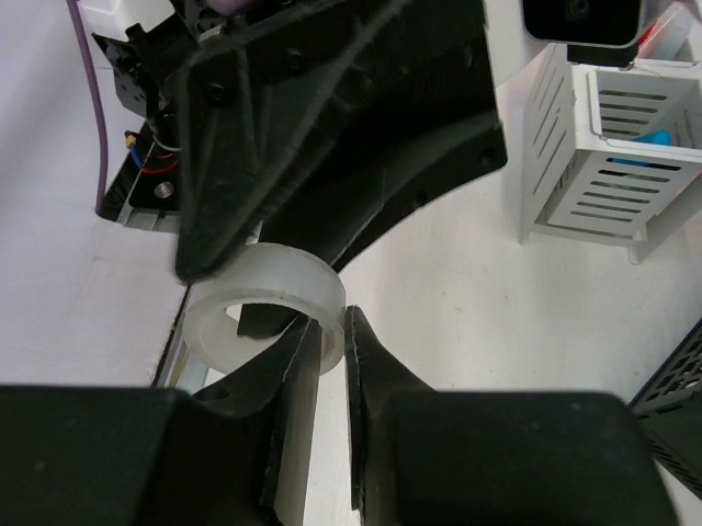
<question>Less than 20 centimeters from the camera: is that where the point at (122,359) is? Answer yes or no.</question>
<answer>No</answer>
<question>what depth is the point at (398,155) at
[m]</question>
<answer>Around 0.161 meters</answer>
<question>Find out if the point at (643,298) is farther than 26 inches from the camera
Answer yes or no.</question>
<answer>No</answer>
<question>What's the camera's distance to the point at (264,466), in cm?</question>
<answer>Around 5.9 centimeters</answer>
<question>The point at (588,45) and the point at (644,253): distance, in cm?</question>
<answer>Around 30.5 centimeters</answer>
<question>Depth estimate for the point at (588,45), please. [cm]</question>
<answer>Around 15.1 centimeters</answer>
